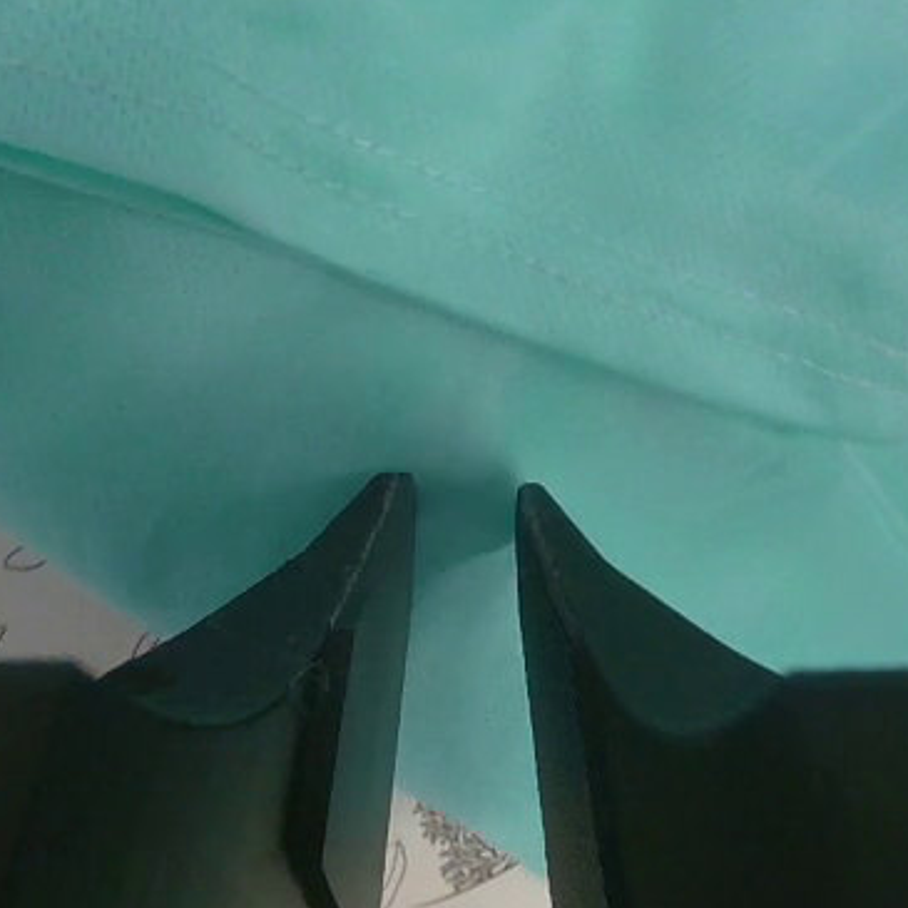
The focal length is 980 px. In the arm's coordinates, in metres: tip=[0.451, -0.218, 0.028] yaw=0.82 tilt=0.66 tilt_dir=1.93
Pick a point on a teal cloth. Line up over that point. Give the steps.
Teal cloth: pixel (764, 167)
Spot straight below the gripper: (439, 479)
Gap right in the image ≈ 0.058 m
Gap up in the image ≈ 0.048 m
Image right, in the arm's axes = (cos(yaw), sin(yaw)) = (cos(0.82), sin(0.82)) = (0.682, 0.731)
Image up, in the arm's axes = (-sin(yaw), cos(yaw)) = (-0.731, 0.682)
Move = gap right × image right + gap up × image up = 0.058 × (0.682, 0.731) + 0.048 × (-0.731, 0.682) = (0.004, 0.075) m
New position = tip + move = (0.451, -0.218) + (0.004, 0.075) = (0.455, -0.143) m
Distance to move = √(0.004² + 0.075²) = 0.075 m
Lined up before moving (within 0.02 m)? 0.075 ≥ 0.02, so no
